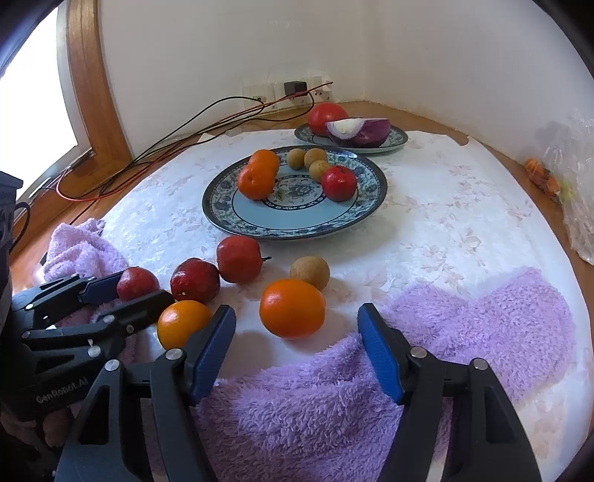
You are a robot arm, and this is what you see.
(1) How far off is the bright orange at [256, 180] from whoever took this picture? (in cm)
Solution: 19.4
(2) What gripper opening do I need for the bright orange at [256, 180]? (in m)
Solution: 0.035
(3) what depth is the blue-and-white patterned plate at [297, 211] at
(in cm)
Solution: 19.4
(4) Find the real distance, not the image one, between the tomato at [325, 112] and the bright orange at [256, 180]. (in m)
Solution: 0.199
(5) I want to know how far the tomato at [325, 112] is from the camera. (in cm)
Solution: 30.1
